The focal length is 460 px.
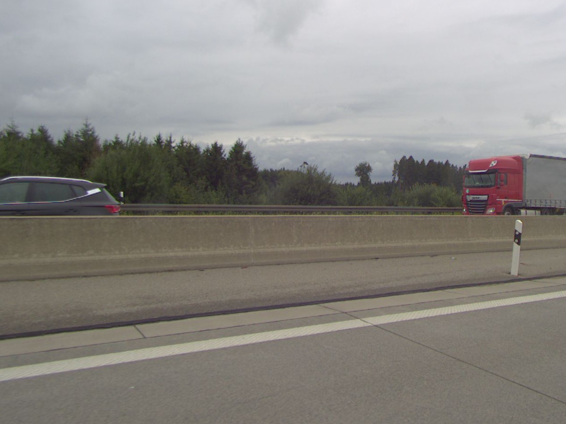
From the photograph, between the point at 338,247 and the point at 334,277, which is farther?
the point at 338,247

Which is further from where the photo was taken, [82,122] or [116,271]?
[82,122]

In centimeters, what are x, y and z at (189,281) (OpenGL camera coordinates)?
(-145, -104, -743)

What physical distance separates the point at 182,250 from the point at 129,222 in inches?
38.0

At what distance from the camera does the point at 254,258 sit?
8.71 metres

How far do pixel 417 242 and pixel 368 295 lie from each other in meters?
3.93

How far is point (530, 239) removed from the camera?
40.7ft

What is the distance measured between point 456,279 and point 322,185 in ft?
144

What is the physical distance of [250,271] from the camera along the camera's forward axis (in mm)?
8024

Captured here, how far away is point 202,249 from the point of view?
8.34 metres

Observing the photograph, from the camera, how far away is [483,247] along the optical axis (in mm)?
11533

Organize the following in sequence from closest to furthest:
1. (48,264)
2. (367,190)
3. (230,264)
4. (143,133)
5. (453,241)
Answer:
(48,264), (230,264), (453,241), (143,133), (367,190)

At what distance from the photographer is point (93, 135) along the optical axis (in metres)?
52.8

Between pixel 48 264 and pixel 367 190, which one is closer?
pixel 48 264

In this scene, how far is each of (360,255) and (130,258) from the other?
4563 millimetres

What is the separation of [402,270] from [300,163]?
47090 mm

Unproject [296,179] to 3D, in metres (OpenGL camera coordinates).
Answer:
(1.54, 3.50, -52.59)

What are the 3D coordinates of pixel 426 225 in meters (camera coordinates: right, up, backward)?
(3.43, -0.32, -10.81)

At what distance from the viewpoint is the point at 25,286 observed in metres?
6.74

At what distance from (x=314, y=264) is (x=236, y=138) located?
50.0 m

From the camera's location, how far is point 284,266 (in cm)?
863

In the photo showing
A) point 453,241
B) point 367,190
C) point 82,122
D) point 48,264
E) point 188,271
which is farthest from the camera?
point 367,190

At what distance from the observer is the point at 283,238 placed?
903cm
